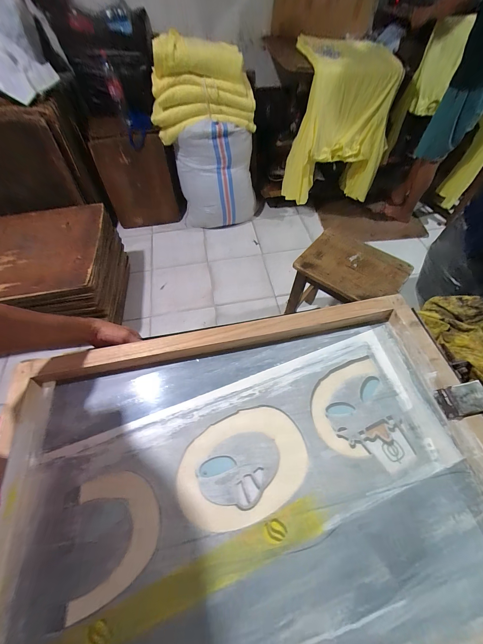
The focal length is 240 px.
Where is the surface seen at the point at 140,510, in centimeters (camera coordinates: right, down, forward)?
(-17.1, 31.8, 41.2)

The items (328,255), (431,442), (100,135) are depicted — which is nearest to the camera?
(431,442)

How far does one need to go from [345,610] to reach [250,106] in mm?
1963

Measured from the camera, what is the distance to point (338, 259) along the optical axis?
1.012 meters

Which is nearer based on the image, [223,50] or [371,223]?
[223,50]

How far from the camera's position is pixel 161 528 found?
399 millimetres

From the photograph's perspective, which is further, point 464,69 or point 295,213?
point 295,213

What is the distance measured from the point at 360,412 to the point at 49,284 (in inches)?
50.59

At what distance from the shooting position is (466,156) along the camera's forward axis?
1.675 metres

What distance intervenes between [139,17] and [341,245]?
157.3 cm

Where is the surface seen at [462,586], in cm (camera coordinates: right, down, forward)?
(32.7, 39.2, 36.2)

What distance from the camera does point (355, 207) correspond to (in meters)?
2.086

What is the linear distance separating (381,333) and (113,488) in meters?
0.634

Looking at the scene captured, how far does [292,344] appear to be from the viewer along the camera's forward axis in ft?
1.863

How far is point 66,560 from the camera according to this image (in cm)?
38.4

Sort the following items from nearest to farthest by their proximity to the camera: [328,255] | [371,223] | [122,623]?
[122,623] → [328,255] → [371,223]

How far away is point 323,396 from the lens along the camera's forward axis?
19.75 inches

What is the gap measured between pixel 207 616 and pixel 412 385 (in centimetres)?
52.5

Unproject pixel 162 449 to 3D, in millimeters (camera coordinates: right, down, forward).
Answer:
(-149, 240, 460)

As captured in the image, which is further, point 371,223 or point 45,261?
point 371,223

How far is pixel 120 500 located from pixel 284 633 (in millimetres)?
307

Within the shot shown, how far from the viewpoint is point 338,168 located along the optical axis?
1.835 meters

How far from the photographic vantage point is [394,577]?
36.7 centimetres
